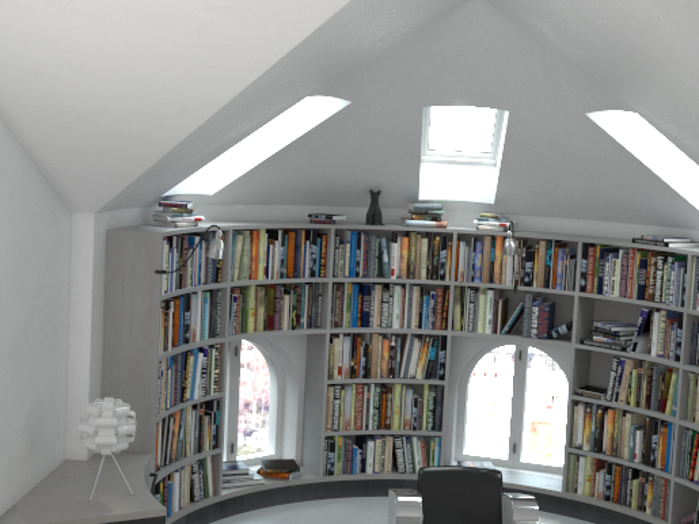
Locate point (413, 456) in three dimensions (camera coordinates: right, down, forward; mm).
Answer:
(486, 1481, 9157)

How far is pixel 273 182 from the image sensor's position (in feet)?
28.0

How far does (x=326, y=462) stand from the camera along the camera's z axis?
900cm

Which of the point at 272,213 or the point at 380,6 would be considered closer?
the point at 380,6

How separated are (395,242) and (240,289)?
4.25ft

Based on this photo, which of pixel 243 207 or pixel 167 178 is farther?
pixel 243 207

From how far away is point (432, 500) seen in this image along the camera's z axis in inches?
285

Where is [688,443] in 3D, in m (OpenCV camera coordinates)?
(2.29, 1.22, 8.10)

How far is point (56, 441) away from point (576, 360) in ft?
12.5

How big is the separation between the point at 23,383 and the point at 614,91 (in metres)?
3.70

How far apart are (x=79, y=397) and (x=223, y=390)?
1.35 meters

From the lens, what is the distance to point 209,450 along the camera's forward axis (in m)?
8.28

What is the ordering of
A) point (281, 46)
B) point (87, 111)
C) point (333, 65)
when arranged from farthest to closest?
1. point (333, 65)
2. point (87, 111)
3. point (281, 46)

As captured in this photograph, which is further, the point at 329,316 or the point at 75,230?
the point at 329,316

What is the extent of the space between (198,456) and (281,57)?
386 cm

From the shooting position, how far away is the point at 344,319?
8.97 m

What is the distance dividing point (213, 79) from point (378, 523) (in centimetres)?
425

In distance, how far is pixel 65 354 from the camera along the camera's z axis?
23.2ft

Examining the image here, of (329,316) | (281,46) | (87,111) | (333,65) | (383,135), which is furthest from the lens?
(329,316)

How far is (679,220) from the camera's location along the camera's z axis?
27.6ft

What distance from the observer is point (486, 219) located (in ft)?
29.4

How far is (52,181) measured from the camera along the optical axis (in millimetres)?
6590

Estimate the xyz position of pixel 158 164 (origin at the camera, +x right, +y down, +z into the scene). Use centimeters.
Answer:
(-101, -51, 639)
